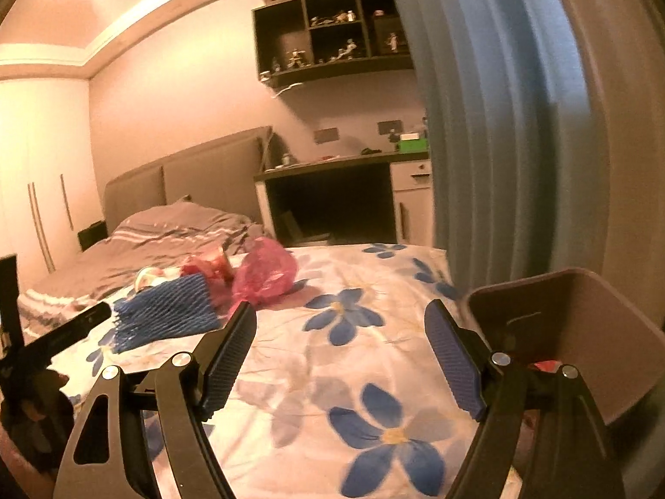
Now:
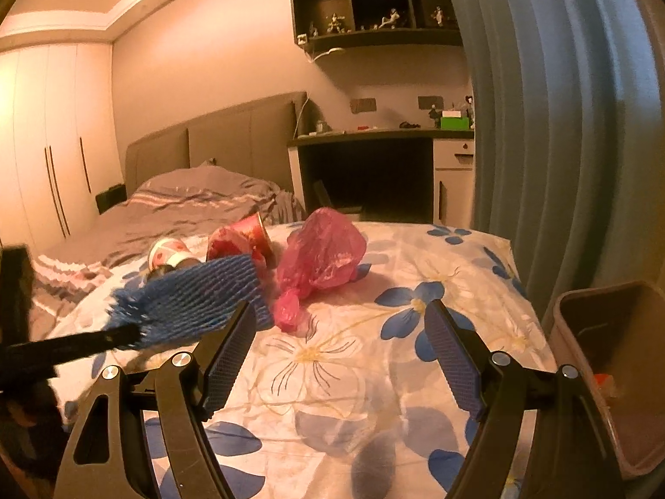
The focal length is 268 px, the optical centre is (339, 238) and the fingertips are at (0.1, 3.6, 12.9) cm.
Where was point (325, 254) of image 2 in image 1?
[265, 272]
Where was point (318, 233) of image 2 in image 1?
[259, 256]
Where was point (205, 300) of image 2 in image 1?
[172, 309]
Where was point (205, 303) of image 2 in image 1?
[171, 311]
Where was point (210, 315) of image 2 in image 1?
[175, 320]
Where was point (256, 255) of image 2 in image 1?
[217, 276]
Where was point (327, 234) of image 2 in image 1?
[265, 256]
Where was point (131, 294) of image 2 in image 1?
[122, 309]
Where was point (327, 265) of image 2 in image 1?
[265, 279]
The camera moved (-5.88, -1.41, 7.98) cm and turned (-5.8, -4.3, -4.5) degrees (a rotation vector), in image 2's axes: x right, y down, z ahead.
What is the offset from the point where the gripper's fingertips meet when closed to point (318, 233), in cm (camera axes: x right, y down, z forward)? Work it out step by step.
Match in image 1: (259, 256)
Lens distortion: too large to triangulate
Depth ≈ 25.9 cm
Right of the camera = (x − centre x) × depth ÷ focal length = (318 − 339) × 25.9 ÷ 268 = -2.0 cm
Down from the camera = (y − centre y) × depth ÷ focal length = (233 − 238) × 25.9 ÷ 268 = -0.5 cm
From the fingertips = (right, down, depth) − fingertips = (-2.0, -0.5, 25.9) − (0.1, 3.6, 12.9) = (-2.1, -4.1, 13.0) cm
Between the fingers? no
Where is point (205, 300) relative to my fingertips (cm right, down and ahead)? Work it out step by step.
Match in image 1: (172, 309)
Lens distortion: too large to triangulate
Depth ≈ 21.9 cm
Right of the camera ≈ -12.3 cm
Down from the camera ≈ 5.6 cm
From the fingertips = (right, down, depth) − fingertips = (-12.3, 5.6, 21.9) − (0.1, 3.6, 12.9) = (-12.4, 2.0, 9.0) cm
Between the fingers? no
